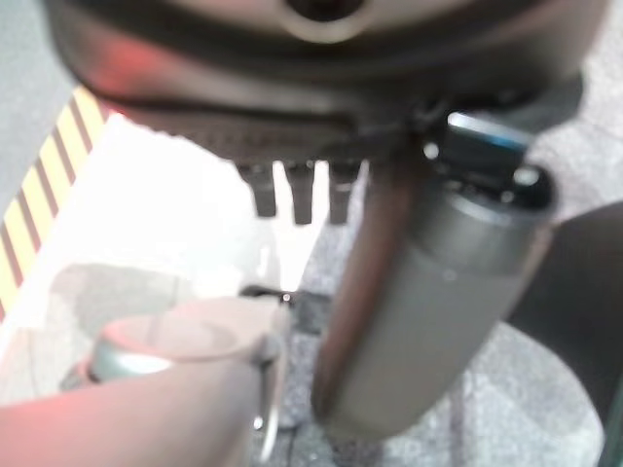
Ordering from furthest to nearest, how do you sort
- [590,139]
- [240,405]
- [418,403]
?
[590,139] → [240,405] → [418,403]

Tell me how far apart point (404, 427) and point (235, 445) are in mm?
75

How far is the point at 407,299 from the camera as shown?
58 mm

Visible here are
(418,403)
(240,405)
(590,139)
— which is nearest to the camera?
(418,403)

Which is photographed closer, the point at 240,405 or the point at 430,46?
the point at 430,46

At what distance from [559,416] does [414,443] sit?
0.864ft

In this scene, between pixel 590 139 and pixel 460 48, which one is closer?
pixel 460 48

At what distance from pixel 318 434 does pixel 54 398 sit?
1.452 feet

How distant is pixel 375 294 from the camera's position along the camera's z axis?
6.2cm

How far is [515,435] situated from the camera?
489mm

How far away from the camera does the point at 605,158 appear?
590 mm

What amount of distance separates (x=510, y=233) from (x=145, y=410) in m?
0.12

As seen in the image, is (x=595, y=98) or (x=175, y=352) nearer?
(x=175, y=352)

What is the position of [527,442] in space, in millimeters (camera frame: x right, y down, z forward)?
(334, 327, 490)

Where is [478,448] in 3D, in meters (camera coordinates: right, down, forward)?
(0.246, 0.327, 0.478)

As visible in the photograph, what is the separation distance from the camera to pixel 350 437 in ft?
0.32

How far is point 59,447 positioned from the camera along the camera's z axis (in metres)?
0.07

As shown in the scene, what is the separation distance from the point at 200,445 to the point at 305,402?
39.6 cm

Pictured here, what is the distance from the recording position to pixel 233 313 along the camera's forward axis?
246mm

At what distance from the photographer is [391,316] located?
0.06 m

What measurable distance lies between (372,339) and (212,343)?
13.0 cm

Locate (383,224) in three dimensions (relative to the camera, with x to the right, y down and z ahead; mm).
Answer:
(12, -4, 62)

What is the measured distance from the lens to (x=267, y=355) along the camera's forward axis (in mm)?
187
